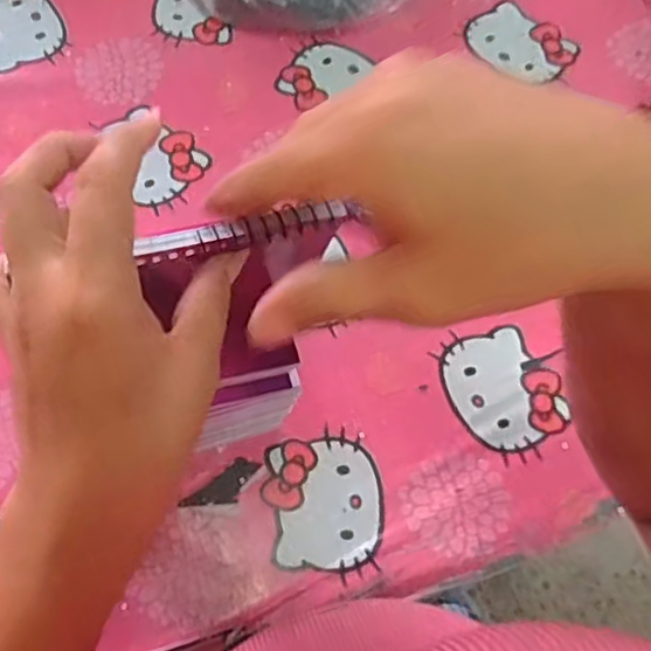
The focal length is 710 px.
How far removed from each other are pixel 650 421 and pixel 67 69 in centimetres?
44.9

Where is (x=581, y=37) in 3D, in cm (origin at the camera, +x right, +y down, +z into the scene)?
(19.9, -23.4, 62.6)

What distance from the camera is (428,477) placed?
1.538 ft

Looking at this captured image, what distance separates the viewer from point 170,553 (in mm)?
418

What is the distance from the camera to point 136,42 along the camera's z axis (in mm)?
532

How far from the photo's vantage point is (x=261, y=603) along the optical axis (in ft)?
1.365

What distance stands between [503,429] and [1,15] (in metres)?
0.479

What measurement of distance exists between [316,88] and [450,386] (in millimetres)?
247

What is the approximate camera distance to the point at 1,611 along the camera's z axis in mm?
220

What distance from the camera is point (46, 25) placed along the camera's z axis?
20.43 inches

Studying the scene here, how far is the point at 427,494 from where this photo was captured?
46.4cm

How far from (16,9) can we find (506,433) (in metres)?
0.477

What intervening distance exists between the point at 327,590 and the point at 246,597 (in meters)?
0.047

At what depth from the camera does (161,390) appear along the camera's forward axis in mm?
222

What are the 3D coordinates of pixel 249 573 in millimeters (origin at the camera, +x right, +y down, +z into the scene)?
(-48, 146, 423)

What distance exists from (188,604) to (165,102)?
352 mm

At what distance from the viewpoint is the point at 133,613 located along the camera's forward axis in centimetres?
40.0

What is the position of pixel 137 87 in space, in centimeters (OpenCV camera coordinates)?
(-14.5, -18.2, 51.8)
